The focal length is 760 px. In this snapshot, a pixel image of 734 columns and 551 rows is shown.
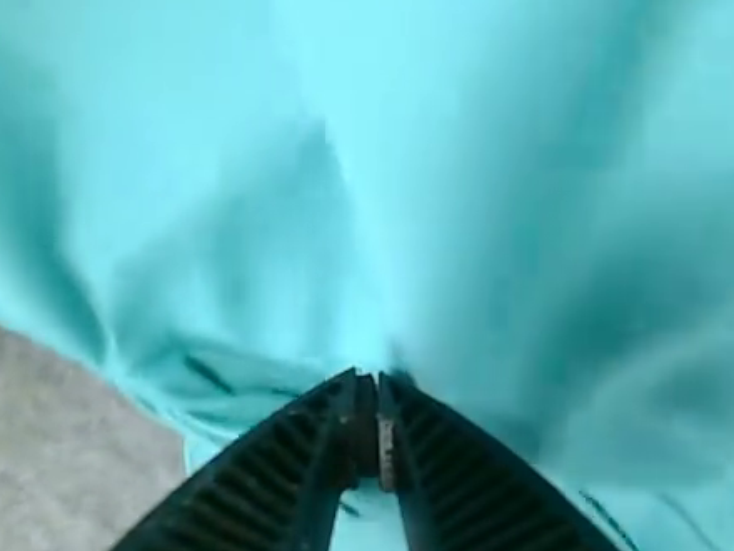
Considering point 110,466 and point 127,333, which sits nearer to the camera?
point 127,333

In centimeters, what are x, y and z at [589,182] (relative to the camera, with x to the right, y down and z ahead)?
(3.2, -1.3, 10.7)

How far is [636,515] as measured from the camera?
0.459 ft

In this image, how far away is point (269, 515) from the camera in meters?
0.097

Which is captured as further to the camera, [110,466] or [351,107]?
[110,466]

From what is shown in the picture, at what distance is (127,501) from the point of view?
0.189 m

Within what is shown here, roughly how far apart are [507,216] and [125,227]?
62 mm

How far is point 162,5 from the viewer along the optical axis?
0.107 metres

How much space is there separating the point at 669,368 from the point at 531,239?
3.4cm

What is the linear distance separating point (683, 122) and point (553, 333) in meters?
0.040

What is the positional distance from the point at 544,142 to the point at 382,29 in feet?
0.089

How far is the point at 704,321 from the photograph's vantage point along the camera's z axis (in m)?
0.116

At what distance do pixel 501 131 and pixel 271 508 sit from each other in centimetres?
5.9

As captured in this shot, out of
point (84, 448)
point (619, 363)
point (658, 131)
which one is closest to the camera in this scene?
point (658, 131)

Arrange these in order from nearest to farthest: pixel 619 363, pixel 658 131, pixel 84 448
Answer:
pixel 658 131
pixel 619 363
pixel 84 448

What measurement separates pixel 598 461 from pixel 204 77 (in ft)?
0.304

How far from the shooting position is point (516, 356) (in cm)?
12.6

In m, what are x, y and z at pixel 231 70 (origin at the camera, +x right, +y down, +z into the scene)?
(-0.019, -0.029, 0.111)

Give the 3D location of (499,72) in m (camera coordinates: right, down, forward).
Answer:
(0.018, -0.027, 0.101)

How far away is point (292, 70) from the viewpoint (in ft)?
0.357

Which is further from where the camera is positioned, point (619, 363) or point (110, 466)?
point (110, 466)

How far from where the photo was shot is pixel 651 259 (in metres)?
0.112

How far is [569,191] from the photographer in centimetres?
10.9
